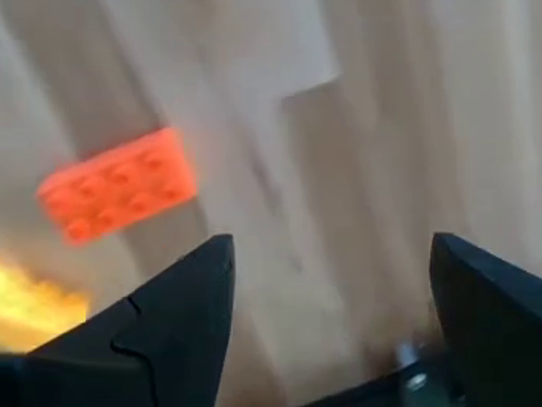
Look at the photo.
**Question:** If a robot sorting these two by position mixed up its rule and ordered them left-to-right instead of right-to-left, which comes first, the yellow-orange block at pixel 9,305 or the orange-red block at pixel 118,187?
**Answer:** the yellow-orange block

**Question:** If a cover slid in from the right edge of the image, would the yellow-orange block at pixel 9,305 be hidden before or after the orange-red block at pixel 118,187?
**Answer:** after

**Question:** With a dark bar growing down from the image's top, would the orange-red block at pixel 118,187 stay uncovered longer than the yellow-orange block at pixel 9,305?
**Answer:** no

